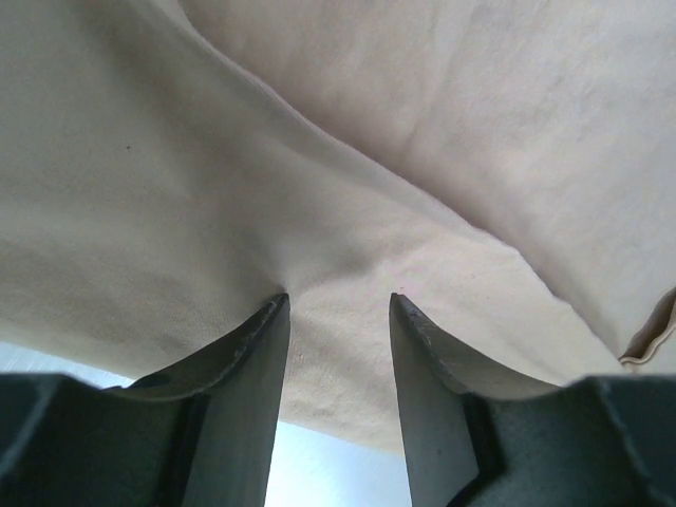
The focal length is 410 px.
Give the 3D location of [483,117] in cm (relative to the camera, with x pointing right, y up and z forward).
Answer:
(5.7, 5.3, 15.7)

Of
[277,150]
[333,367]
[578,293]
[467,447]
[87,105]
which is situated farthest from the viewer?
[578,293]

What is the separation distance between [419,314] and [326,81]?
80 mm

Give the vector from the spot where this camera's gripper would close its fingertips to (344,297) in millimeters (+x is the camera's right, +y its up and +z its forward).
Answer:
(4, 0, 15)

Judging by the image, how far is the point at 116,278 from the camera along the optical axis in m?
0.13

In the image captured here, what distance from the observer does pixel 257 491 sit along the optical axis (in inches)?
3.95

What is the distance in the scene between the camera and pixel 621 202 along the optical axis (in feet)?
0.66

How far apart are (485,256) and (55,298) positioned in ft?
0.54

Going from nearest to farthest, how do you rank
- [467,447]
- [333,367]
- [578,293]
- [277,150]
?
[467,447] → [277,150] → [333,367] → [578,293]

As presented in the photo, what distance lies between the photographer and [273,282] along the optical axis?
0.15 meters

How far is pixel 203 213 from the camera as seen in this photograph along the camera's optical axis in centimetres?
13.7

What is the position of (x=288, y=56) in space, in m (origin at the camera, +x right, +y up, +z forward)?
(-0.015, 0.061, 0.125)

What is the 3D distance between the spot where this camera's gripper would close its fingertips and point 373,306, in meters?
0.03

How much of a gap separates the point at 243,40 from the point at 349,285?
0.303ft

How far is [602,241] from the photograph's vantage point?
0.681 feet

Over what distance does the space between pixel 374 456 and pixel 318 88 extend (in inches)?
6.96

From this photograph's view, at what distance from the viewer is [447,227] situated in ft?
0.56

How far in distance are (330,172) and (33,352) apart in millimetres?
119

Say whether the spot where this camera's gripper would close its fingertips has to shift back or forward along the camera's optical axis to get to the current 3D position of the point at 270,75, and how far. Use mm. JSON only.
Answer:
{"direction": "back", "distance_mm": 23}

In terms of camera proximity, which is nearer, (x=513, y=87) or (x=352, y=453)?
(x=513, y=87)

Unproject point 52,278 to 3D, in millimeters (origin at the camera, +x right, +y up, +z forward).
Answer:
(-89, -8, 126)

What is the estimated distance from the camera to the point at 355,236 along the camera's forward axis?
15.6cm

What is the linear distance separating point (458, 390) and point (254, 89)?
0.344 feet

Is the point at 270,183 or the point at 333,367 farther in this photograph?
the point at 333,367

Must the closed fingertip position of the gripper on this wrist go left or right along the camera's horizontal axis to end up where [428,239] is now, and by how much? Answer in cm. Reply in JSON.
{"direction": "right", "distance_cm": 3.9}

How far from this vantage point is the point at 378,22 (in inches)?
5.07
